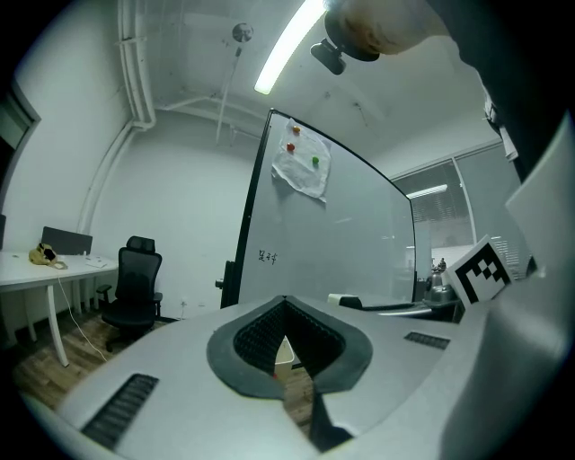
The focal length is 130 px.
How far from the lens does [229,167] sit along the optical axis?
2032 mm

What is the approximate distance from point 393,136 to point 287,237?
2727 mm

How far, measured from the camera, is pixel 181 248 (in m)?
1.56

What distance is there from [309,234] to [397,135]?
2.65 metres

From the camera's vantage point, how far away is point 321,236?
416 mm

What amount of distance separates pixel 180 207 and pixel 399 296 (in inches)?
96.61

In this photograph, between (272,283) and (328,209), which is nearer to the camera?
(272,283)

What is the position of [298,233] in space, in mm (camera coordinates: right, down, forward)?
(37, 8, 383)

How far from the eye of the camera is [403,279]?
65.1cm

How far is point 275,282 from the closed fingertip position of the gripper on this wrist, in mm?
241

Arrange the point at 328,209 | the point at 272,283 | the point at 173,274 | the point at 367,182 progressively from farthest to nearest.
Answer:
the point at 173,274
the point at 367,182
the point at 328,209
the point at 272,283

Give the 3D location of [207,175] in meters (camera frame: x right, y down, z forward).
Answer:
(-1.207, -0.844, 1.841)

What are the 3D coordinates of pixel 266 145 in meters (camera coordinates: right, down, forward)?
(-0.060, -0.266, 0.386)

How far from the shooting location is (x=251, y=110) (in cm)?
185.8

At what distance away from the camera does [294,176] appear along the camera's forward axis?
0.41 meters

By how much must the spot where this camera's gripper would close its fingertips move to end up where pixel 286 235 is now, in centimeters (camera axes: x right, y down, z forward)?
(-0.6, -3.8, 25.7)

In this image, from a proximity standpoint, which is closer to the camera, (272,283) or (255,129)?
(272,283)

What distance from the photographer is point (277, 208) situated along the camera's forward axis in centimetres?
36.7

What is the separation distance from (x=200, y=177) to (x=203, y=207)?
0.49 meters

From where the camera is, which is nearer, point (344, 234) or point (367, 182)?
point (344, 234)

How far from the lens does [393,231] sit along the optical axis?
2.101 feet

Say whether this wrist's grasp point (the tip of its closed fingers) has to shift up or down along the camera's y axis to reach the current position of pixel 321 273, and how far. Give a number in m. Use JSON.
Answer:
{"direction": "down", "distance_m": 0.079}

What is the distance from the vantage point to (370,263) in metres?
0.51

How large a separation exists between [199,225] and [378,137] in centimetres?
334.6

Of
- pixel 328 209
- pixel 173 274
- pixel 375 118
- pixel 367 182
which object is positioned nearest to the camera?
pixel 328 209

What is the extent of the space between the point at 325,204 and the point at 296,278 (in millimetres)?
258

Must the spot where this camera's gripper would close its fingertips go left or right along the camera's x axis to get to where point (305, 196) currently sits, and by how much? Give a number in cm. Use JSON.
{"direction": "right", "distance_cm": 5.6}
